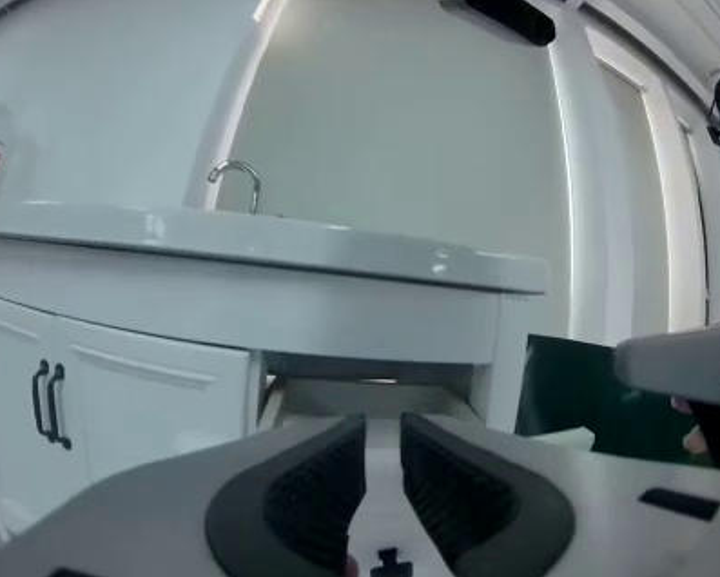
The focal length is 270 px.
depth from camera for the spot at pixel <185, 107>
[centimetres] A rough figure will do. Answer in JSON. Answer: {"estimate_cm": 75}
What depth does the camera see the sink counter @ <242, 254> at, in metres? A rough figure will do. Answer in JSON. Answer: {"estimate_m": 0.27}
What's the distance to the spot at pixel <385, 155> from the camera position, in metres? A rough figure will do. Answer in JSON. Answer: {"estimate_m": 0.97}
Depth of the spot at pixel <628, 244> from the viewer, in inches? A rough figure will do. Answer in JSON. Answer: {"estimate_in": 36}
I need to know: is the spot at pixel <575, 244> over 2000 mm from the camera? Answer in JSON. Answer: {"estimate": false}
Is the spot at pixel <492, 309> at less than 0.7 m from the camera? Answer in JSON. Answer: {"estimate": true}
